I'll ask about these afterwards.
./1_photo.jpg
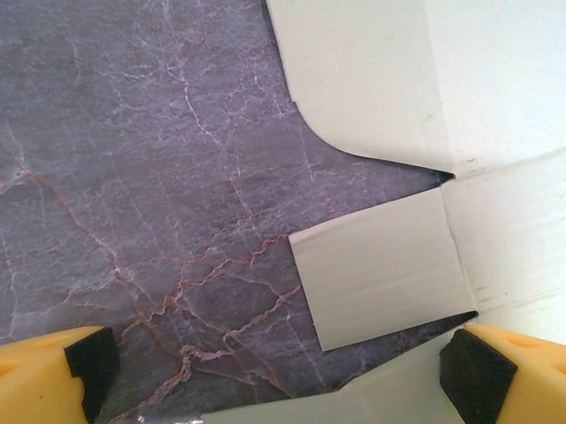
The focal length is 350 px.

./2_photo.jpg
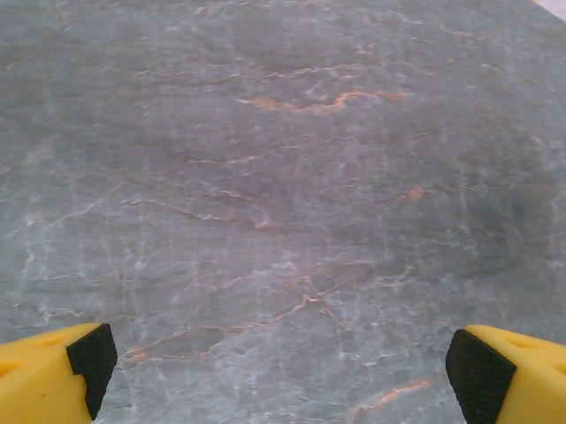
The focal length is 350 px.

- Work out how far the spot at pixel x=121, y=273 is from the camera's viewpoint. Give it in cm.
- Looks like 22.6 centimeters.
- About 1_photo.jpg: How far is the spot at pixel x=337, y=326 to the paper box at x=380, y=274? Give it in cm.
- Estimated: 1.9 centimeters.
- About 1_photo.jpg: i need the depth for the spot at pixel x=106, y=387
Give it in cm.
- Looks like 9.1 centimeters.
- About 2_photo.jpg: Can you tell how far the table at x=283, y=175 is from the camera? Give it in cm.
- 28.4 centimeters.
